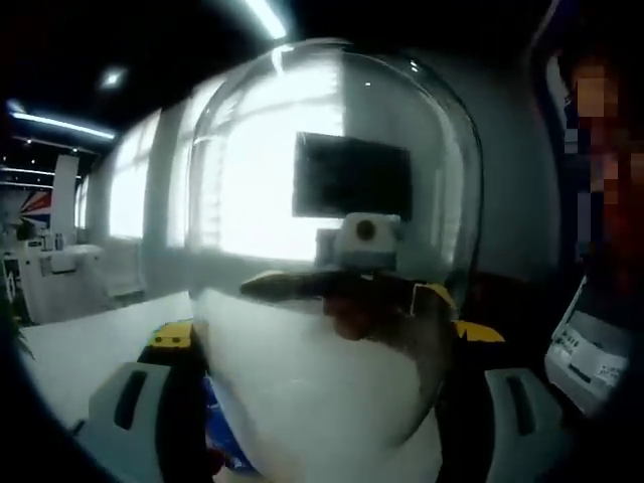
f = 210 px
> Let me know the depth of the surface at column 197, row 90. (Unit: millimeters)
approx. 1750 millimeters
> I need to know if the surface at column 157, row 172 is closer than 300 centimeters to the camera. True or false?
true
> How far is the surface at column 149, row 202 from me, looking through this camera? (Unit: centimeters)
approx. 184.0 centimeters
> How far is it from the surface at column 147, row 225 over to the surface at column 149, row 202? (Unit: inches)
approx. 10.8 inches
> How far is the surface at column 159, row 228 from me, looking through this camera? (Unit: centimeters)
approx. 177.4 centimeters
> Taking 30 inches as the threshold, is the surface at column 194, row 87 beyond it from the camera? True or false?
true
